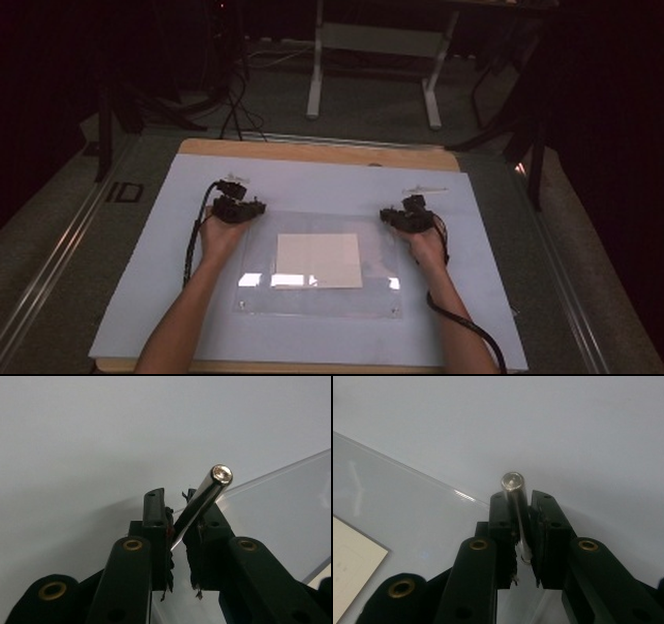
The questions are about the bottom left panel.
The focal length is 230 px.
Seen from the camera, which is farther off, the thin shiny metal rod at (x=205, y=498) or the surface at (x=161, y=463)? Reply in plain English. Of the thin shiny metal rod at (x=205, y=498) and the surface at (x=161, y=463), the one farther from the camera is the surface at (x=161, y=463).
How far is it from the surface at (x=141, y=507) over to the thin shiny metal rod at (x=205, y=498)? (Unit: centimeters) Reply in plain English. A string stretched from the surface at (x=141, y=507) to the thin shiny metal rod at (x=205, y=498) would measure 5.7 cm.
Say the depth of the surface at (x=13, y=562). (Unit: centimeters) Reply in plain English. Measured from the camera, the surface at (x=13, y=562) is 9.8 cm away.
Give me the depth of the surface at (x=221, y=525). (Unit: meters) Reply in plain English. The camera sees the surface at (x=221, y=525) at a depth of 0.081 m.
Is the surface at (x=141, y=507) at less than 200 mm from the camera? Yes.
